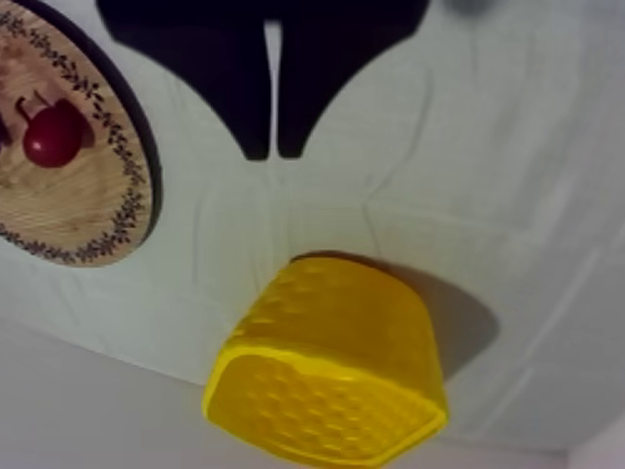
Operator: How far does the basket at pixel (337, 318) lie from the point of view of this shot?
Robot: Approx. 36.2 cm.
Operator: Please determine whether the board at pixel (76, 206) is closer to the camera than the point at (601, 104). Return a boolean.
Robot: False
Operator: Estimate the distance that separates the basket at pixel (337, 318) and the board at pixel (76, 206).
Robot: Approx. 27.8 cm.
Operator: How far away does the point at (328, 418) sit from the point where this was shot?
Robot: Approx. 52.1 cm.
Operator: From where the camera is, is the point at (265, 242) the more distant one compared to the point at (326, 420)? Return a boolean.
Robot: False
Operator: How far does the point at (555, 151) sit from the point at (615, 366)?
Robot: Approx. 30.9 cm.
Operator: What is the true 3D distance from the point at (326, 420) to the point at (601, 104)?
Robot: Approx. 42.4 cm.
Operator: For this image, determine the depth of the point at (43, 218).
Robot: Approx. 45.8 cm.
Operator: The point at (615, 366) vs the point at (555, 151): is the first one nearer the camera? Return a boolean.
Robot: False
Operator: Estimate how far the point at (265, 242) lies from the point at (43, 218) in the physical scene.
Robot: Approx. 24.6 cm.
